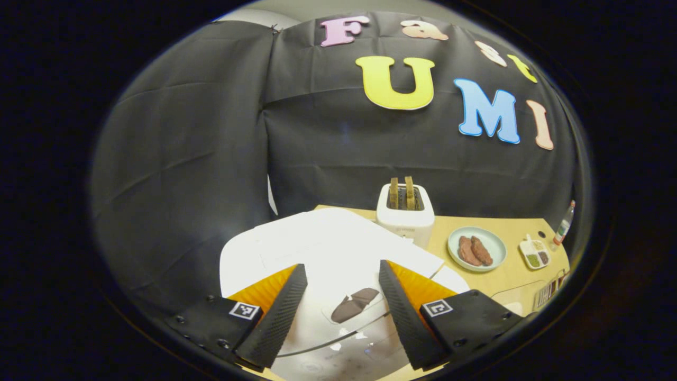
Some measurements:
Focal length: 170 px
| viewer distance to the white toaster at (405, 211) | 355 mm. |
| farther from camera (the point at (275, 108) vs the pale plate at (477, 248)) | The point at (275, 108). |
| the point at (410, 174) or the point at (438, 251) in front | The point at (438, 251). |
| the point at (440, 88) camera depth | 493 mm. |
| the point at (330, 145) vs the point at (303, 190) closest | The point at (330, 145). |
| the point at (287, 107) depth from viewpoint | 748 mm. |
